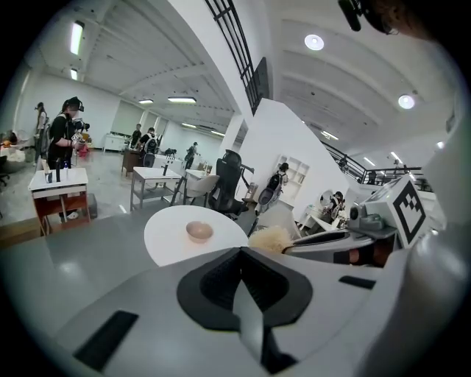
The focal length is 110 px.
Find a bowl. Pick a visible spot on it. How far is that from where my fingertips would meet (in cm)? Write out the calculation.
Where the fingertips would meet: pixel (244, 241), depth ≈ 11.0 cm
Bowl: pixel (200, 232), depth ≈ 47.3 cm
Forward = object depth − fingertip depth = 47.3 − 11.0 = 36.3 cm
Right of the fingertips ≈ -17.4 cm
Down from the fingertips ≈ 13.5 cm
Straight-line distance = √(forward² + right² + down²) = √(36.3² + (-17.4)² + 13.5²) = 42.5 cm
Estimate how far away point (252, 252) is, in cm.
9.6
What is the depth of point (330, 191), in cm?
299.1
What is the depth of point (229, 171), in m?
1.36
